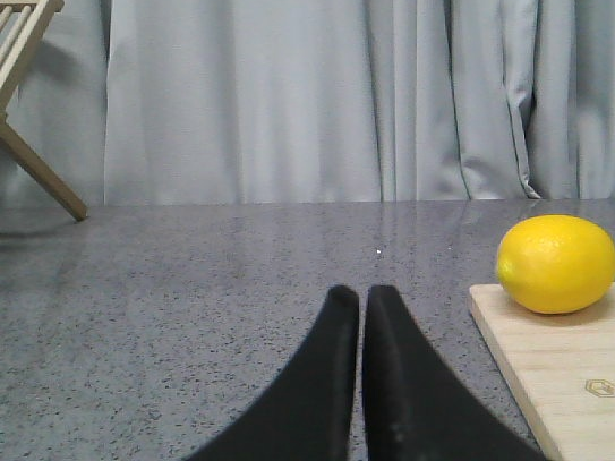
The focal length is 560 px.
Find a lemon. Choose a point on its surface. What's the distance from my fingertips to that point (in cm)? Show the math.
Where the fingertips would meet: at (361, 325), depth: about 11.6 cm
Lemon: at (557, 262), depth: about 35.0 cm
Forward = object depth - fingertip depth = 35.0 - 11.6 = 23.4 cm
Right of the fingertips: about 12.2 cm
Down from the fingertips: about 2.7 cm
Total distance = sqrt(forward^2 + right^2 + down^2) = sqrt(23.4^2 + 12.2^2 + 2.7^2) = 26.5 cm
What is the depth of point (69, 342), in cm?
38.6
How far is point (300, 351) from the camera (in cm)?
8.6
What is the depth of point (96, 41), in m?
0.705
